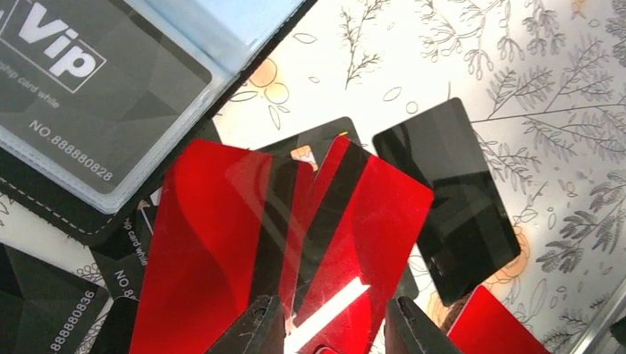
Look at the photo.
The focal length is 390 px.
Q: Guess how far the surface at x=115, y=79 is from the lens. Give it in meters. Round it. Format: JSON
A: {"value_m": 0.13}
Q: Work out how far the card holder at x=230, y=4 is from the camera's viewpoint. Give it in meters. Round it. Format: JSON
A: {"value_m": 0.14}
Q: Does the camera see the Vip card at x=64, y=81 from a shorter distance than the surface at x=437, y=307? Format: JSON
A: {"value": true}
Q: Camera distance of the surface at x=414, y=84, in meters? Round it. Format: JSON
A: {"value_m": 0.18}
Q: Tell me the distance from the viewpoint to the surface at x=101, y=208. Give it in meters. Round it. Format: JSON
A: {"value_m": 0.12}
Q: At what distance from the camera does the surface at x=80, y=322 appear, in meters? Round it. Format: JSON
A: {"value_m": 0.13}
